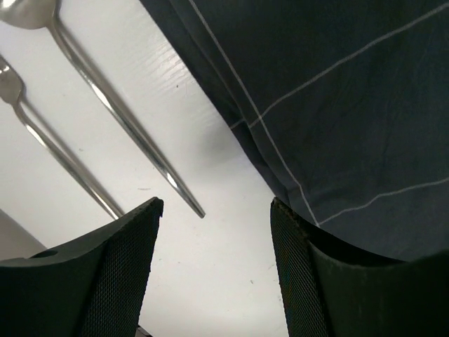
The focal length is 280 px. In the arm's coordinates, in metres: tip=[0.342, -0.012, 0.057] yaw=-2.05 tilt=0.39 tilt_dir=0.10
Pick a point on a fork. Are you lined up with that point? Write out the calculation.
Fork: at (56, 151)
Going straight down, the gripper lands at: (230, 160)
Gap right in the picture ~ -0.140 m
Gap up in the picture ~ -0.008 m, ignoring height (the point only appears above the landing spot because of the viewpoint)
Picture right, in the arm's axes = (cos(yaw), sin(yaw)) = (cos(-2.05), sin(-2.05)) = (-0.461, -0.887)
Picture up, in the arm's axes = (-sin(yaw), cos(yaw)) = (0.887, -0.461)
Move = gap right * picture right + gap up * picture up = -0.140 * (-0.461, -0.887) + (-0.008) * (0.887, -0.461) = (0.057, 0.128) m
Target = tip + move = (0.342, -0.012) + (0.057, 0.128) = (0.399, 0.116) m
Distance to move = sqrt(0.057**2 + 0.128**2) = 0.140 m
Lined up (within 0.02 m)? 0.140 >= 0.02, so no
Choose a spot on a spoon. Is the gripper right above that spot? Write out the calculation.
Spoon: at (126, 119)
Going straight down, the gripper lands at: (230, 160)
Gap right in the picture ~ -0.072 m
Gap up in the picture ~ 0.023 m
Picture right, in the arm's axes = (cos(yaw), sin(yaw)) = (cos(-2.05), sin(-2.05)) = (-0.461, -0.887)
Picture up, in the arm's axes = (-sin(yaw), cos(yaw)) = (0.887, -0.461)
Move = gap right * picture right + gap up * picture up = -0.072 * (-0.461, -0.887) + 0.023 * (0.887, -0.461) = (0.054, 0.053) m
Target = tip + move = (0.342, -0.012) + (0.054, 0.053) = (0.396, 0.041) m
Distance to move = sqrt(0.054**2 + 0.053**2) = 0.076 m
Lined up (within 0.02 m)? 0.076 >= 0.02, so no
